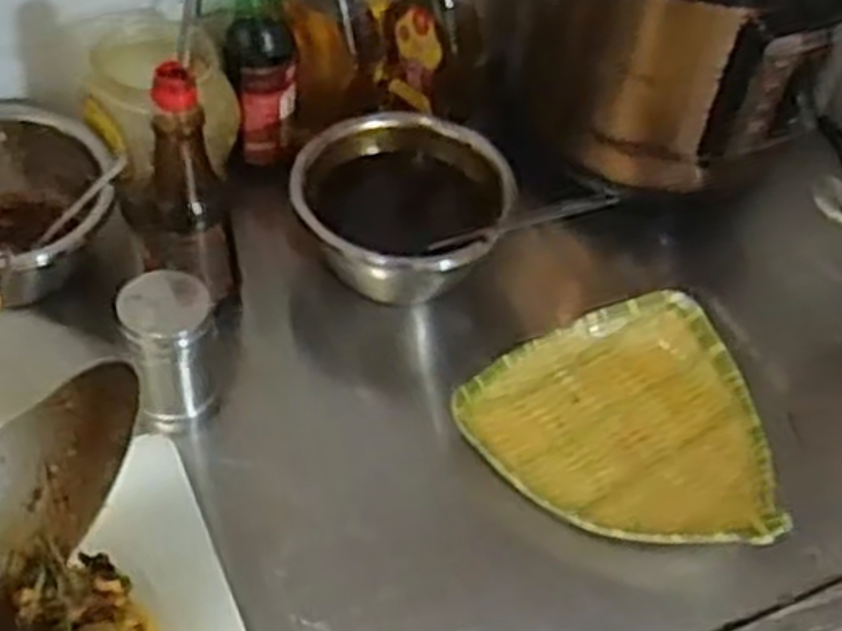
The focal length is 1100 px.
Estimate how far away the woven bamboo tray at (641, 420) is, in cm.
81.4
